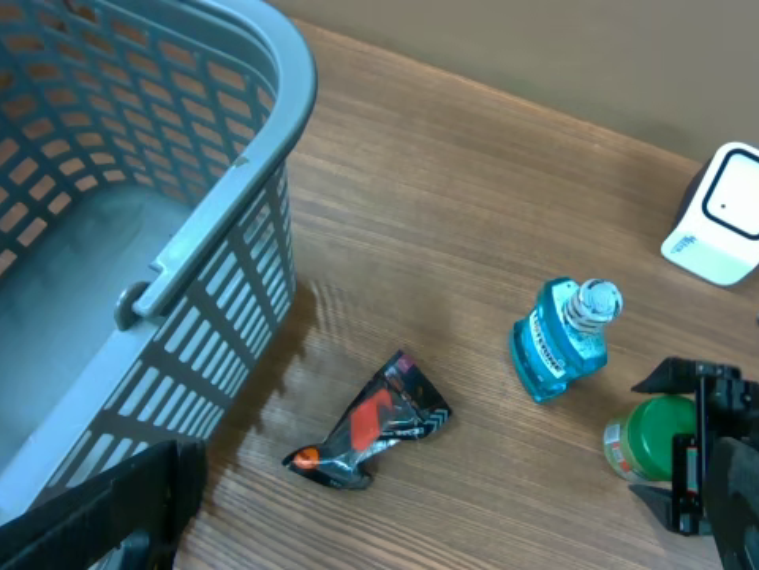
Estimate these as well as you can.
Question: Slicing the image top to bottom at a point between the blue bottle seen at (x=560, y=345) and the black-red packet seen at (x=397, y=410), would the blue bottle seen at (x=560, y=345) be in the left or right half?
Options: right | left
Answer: right

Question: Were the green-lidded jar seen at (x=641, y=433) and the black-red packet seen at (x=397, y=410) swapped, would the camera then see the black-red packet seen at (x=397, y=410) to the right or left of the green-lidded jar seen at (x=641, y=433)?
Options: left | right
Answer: right

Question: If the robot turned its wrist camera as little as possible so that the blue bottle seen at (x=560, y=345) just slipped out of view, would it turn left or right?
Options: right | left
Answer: left

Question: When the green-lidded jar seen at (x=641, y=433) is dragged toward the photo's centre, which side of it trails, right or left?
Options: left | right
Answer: right

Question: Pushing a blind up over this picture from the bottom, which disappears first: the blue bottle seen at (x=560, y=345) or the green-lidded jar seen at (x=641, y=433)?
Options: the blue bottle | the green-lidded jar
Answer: the green-lidded jar

